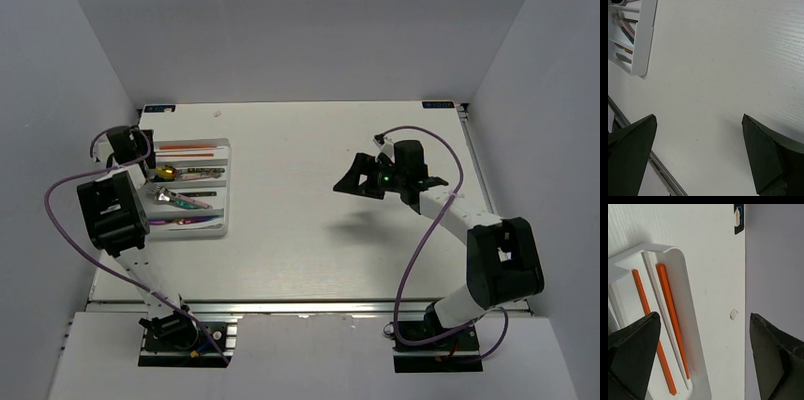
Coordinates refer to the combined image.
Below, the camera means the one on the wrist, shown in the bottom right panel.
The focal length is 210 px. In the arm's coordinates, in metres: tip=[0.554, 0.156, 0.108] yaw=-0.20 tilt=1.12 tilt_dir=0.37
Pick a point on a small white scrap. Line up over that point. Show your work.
Small white scrap: pixel (733, 315)
Where the gripper would land: (629, 295)
Gap right in the image ≈ 0.220 m
Gap up in the image ≈ -0.120 m
Image right, in the arm's axes = (cos(yaw), sin(yaw)) = (cos(-0.20), sin(-0.20)) = (0.980, -0.199)
Image up, in the arm's axes = (-sin(yaw), cos(yaw)) = (0.199, 0.980)
Move = gap right · image right + gap up · image up = 0.220 · (0.980, -0.199) + (-0.120) · (0.199, 0.980) = (0.192, -0.161) m
New position = tip + move = (0.554, 0.156) + (0.192, -0.161) = (0.746, -0.005) m
Distance to move = √(0.192² + (-0.161)²) = 0.251 m
Lined up already (within 0.02 m)? 0.251 ≥ 0.02, so no
